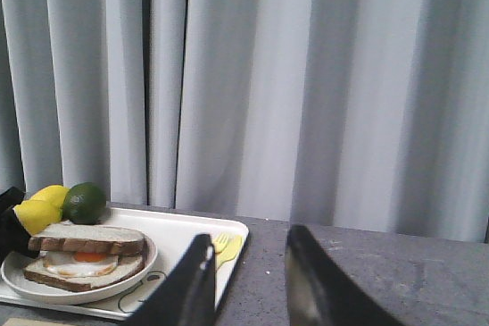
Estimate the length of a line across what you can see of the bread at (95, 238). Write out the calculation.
True size ≈ 14.1 cm
Opposite edges: (33, 236), (144, 241)
Apparent size = √((144 - 33)² + (241 - 236)²) = 111 px
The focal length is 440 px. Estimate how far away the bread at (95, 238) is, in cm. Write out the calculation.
Depth = focal length · true size / apparent size = 440 · 14.1 / 111 = 55.9 cm
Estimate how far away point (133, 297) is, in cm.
56.0
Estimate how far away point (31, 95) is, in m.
0.84
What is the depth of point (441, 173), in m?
0.75
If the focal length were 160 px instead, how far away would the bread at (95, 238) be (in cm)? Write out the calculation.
Depth = focal length · true size / apparent size = 160 · 14.1 / 111 = 20.3 cm
